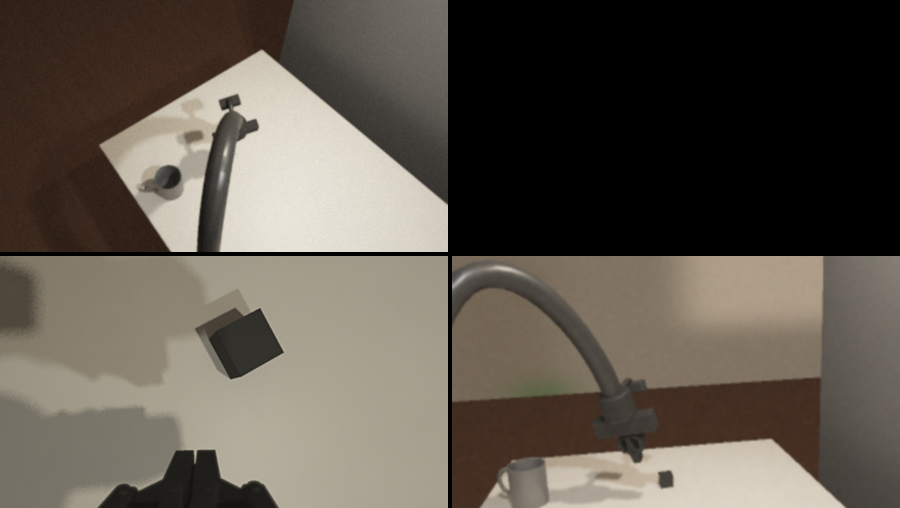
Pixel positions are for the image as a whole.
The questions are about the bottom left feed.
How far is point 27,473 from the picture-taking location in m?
0.210

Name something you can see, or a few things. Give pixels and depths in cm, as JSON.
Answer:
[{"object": "block", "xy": [246, 344], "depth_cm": 20.8}]

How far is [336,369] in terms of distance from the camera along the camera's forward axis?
0.827 feet

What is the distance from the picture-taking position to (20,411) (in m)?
0.211

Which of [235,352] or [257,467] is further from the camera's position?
[257,467]

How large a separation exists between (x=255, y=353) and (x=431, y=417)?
6.22 inches

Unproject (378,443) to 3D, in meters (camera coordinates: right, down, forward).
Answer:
(0.115, 0.046, 0.256)

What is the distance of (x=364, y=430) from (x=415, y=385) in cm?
5.5

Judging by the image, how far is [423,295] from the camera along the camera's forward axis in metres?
0.269

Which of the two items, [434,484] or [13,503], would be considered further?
[434,484]

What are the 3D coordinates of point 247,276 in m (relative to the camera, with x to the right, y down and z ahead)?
(0.016, -0.074, 0.242)

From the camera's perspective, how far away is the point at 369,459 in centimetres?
25.4

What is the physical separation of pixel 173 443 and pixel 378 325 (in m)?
0.175

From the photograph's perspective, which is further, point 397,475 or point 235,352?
point 397,475

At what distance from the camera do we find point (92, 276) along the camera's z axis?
0.222 meters

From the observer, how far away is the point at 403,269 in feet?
0.873

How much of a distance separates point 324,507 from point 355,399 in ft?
0.265

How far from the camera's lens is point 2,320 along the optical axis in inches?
8.33
